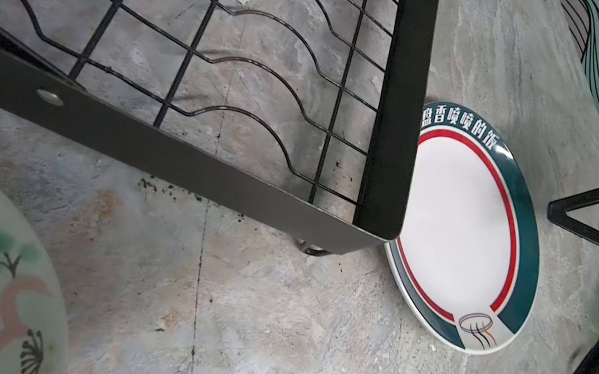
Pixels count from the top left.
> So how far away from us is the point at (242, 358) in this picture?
21.7 cm
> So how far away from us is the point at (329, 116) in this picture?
27.8 cm
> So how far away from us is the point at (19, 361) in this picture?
16.9 cm
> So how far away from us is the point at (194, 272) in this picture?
21.7 cm
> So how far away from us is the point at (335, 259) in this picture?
25.6 cm
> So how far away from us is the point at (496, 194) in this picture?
34.6 cm
